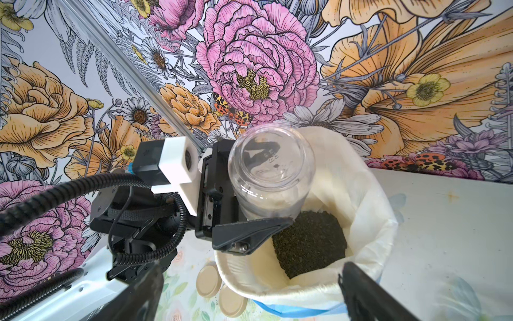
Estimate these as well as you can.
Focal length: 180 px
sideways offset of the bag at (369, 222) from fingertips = right 6.1 inches
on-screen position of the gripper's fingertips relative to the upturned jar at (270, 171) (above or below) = below
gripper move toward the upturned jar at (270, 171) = right 0.6 inches, up 0.5 inches, forward 3.2 inches
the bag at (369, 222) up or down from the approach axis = down
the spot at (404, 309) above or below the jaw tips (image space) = below
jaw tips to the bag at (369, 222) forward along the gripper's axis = 4.8 inches
